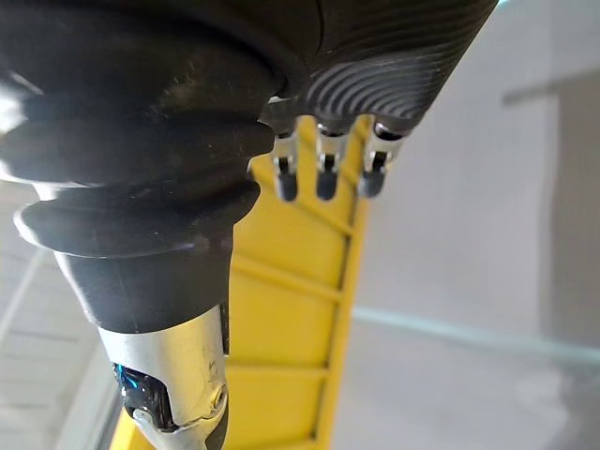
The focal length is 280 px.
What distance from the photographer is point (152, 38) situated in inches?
1.58

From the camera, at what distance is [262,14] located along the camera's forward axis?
0.048 m

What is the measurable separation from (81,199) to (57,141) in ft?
0.036

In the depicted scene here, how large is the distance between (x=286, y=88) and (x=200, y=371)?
75 mm

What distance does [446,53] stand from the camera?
2.76 inches

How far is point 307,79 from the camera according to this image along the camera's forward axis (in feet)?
0.221

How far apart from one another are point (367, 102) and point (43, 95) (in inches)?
3.13

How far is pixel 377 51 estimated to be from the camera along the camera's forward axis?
0.222 feet

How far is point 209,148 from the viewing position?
0.177 feet

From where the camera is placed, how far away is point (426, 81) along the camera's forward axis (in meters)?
0.080

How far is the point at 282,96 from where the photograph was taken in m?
0.071

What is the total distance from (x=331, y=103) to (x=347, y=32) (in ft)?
0.094

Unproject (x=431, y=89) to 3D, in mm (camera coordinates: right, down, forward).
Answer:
(41, -43, 85)

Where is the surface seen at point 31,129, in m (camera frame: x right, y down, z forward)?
(-0.040, -0.016, 0.042)

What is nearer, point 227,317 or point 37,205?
point 37,205

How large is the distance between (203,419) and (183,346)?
0.096 ft

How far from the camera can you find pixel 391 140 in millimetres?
137

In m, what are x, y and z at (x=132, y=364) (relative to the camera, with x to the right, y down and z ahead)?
(-0.039, 0.031, 0.069)

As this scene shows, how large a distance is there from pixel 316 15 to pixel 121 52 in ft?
0.117

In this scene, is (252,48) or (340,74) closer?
(252,48)
